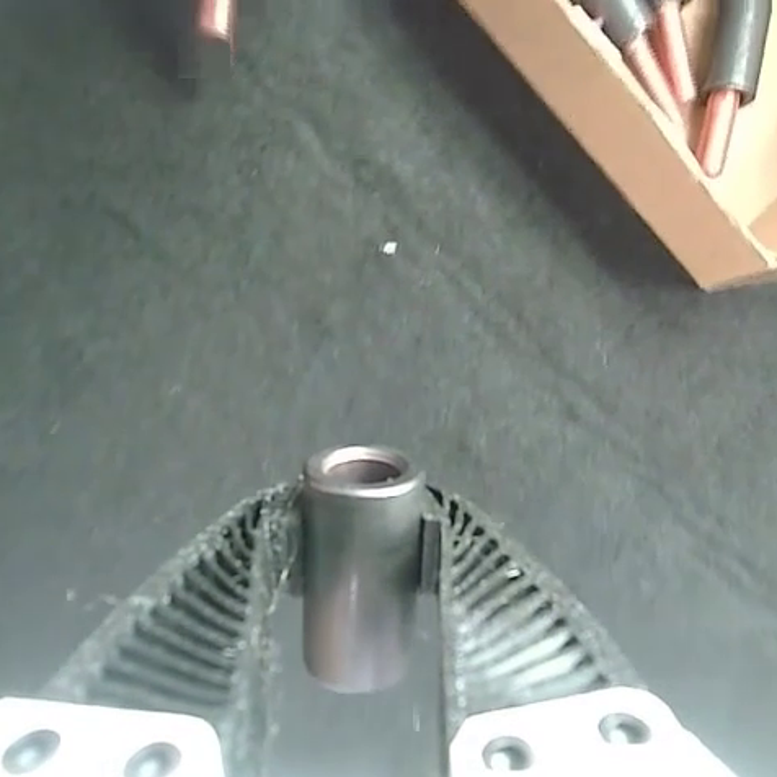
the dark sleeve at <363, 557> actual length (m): 0.042
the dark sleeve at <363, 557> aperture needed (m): 0.020
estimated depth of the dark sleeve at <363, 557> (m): 0.117
